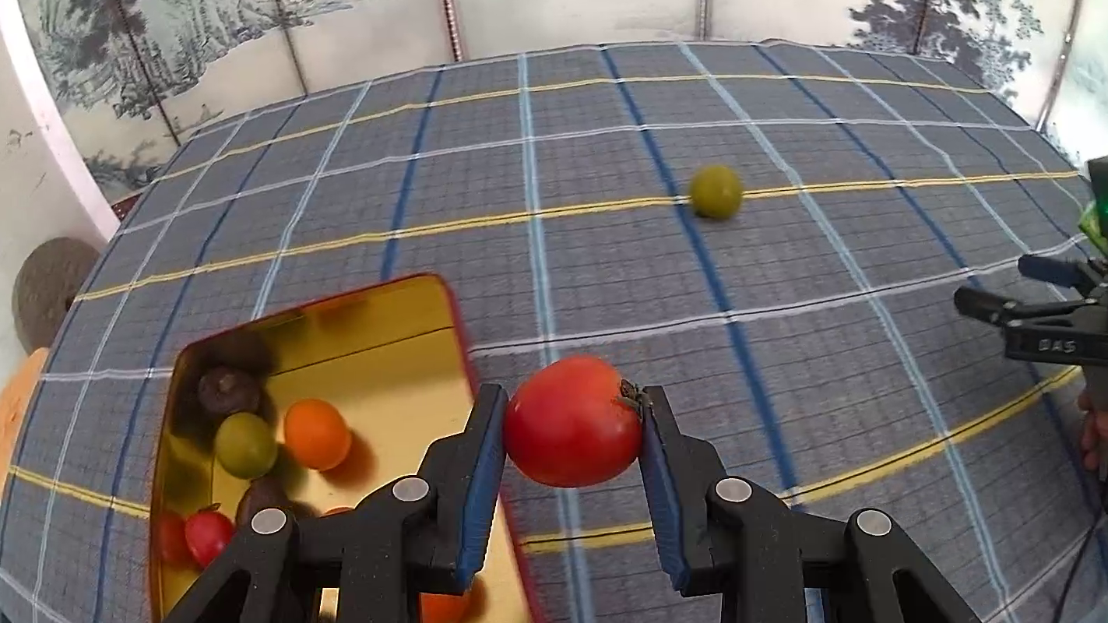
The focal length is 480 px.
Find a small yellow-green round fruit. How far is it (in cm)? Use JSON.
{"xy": [715, 191], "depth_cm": 30.4}
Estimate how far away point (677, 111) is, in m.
0.43
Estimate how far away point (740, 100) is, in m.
0.45
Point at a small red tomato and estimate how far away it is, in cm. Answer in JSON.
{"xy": [209, 528], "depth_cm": 15.9}
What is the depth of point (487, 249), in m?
0.32
